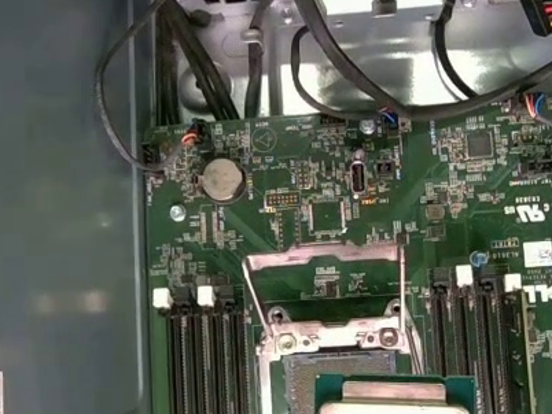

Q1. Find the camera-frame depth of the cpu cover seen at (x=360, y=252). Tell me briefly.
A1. Depth: 0.245 meters.

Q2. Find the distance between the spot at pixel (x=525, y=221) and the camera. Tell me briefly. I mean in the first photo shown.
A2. About 0.241 meters.

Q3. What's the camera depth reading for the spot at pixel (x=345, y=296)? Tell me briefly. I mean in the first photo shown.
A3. Somewhere near 0.251 meters.

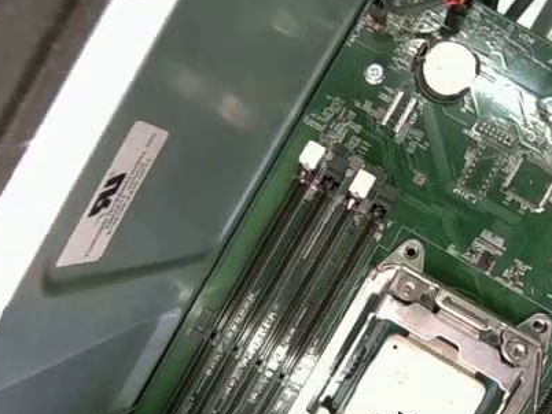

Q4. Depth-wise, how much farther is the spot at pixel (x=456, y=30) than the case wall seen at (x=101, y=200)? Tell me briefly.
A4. The spot at pixel (x=456, y=30) sits 0.100 meters further back.

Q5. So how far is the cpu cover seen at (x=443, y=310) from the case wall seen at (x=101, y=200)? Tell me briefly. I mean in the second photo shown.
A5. My estimate is 0.137 meters.

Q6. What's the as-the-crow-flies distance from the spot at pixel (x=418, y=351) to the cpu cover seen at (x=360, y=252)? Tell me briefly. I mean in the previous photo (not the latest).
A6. Around 0.052 meters, point to point.

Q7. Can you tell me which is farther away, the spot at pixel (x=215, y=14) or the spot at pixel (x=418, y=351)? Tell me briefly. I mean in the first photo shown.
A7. The spot at pixel (x=215, y=14), by depth.

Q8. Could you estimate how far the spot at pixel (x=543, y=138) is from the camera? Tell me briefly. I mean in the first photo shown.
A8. It's about 0.244 meters away.

